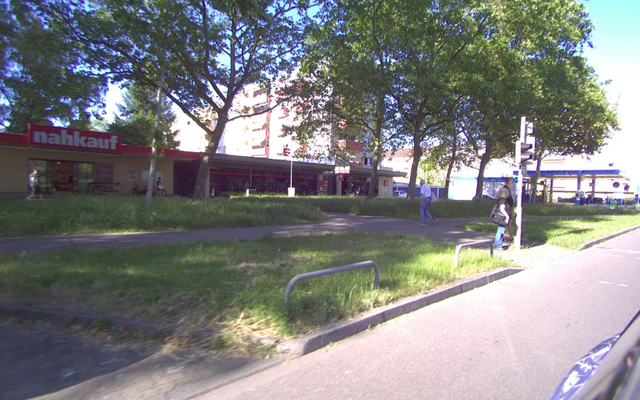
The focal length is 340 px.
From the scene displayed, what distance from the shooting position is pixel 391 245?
766 centimetres

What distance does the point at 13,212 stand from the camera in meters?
8.11

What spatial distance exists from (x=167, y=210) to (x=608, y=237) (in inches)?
608

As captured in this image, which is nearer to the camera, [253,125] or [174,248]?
[174,248]

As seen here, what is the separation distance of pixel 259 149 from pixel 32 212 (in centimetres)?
4764

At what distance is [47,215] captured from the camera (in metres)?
8.43

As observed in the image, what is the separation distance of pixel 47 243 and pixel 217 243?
127 inches

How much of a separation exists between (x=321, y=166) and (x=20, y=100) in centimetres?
2830

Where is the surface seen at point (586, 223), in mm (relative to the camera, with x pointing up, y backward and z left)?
(-1028, -15620, -12245)

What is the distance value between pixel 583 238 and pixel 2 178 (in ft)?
102

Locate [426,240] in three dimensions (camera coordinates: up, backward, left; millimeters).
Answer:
(-991, -8753, -2743)

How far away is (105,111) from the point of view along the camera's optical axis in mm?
20164

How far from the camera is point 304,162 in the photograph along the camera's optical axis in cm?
3635

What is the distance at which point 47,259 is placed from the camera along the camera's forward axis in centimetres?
519

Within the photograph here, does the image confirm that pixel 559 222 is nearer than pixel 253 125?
Yes

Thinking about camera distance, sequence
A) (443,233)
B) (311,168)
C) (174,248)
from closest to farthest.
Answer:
(174,248), (443,233), (311,168)

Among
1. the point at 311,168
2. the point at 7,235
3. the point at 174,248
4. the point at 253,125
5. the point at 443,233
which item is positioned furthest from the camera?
the point at 253,125

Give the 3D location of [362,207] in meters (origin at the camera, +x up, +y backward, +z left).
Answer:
(-0.38, -17.76, -2.24)

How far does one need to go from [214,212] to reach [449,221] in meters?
9.80

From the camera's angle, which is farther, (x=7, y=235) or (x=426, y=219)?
(x=426, y=219)

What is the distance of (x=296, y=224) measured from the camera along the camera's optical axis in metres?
11.6

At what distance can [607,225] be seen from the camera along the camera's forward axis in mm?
15201

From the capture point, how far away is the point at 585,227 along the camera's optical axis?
13.7m
